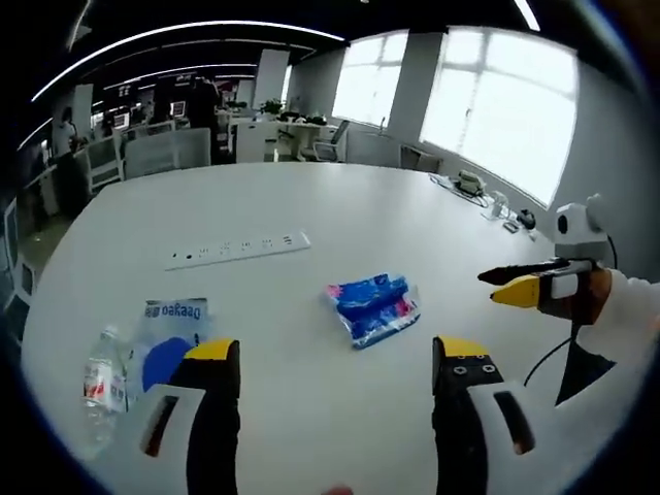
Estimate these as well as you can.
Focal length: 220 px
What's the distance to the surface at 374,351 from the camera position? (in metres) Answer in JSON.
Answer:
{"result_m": 0.264}
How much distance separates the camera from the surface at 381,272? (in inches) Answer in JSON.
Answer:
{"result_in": 15.7}
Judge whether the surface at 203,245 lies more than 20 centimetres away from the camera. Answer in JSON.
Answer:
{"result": true}
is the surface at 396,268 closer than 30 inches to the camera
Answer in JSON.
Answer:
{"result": true}
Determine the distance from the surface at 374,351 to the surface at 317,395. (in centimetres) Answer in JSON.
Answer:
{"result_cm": 9.9}
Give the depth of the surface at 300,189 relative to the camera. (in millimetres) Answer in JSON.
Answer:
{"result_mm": 661}
